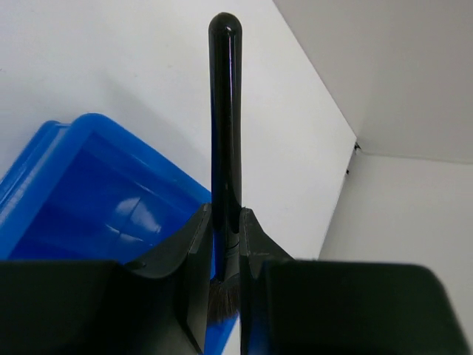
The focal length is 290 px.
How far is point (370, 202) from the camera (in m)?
0.602
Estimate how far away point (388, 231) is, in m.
0.557
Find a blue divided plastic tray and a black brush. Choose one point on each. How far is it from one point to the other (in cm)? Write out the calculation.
Blue divided plastic tray: at (89, 192), depth ≈ 22.7 cm
Black brush: at (225, 27), depth ≈ 9.3 cm
Offset in the image plane ≈ 12.6 cm
Depth offset = 22.7 - 9.3 = 13.4 cm
Distance = √(offset in the image plane² + depth offset²) = √(12.6² + 13.4²) = 18.4 cm
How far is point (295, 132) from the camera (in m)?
0.426
